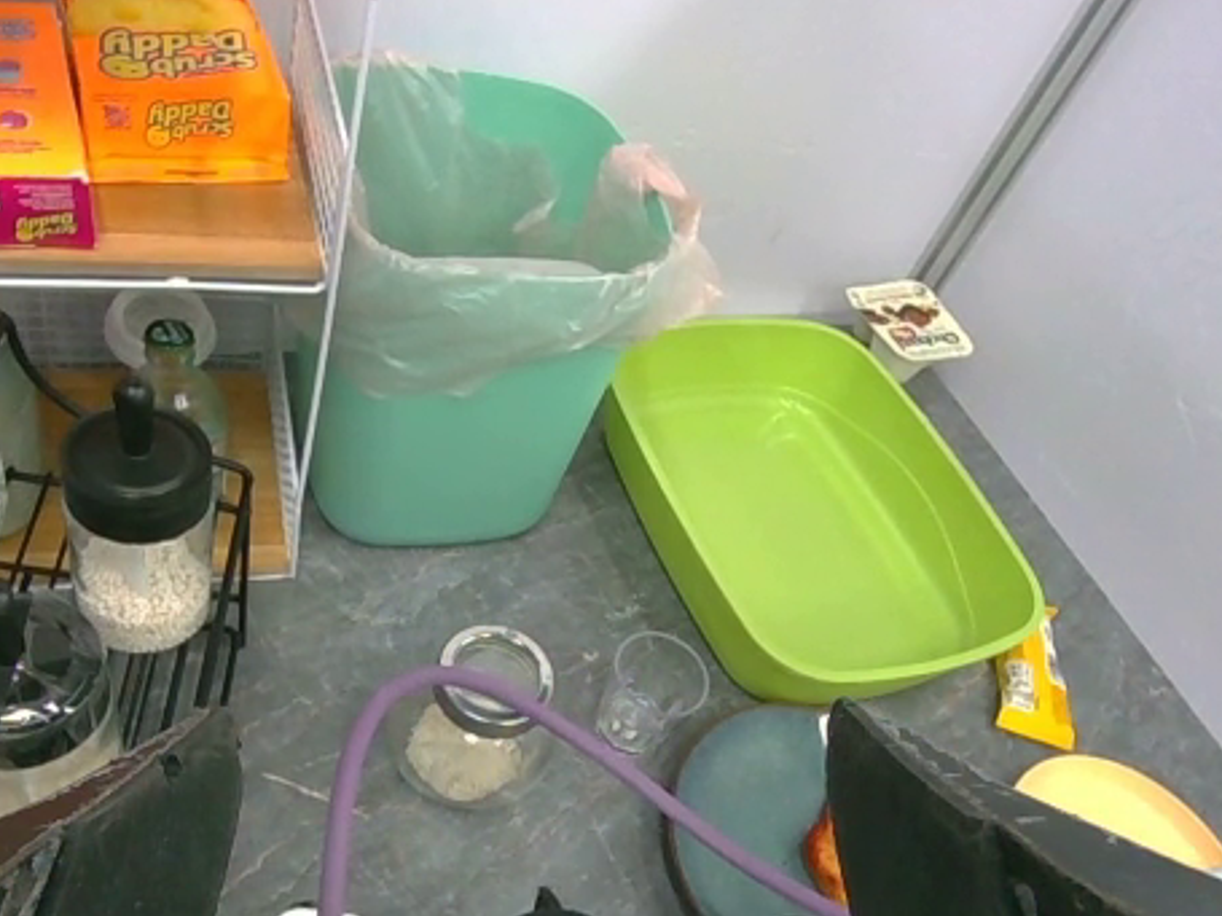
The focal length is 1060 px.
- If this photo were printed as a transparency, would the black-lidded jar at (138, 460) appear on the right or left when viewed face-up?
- Left
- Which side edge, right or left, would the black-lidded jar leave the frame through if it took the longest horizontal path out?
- Right
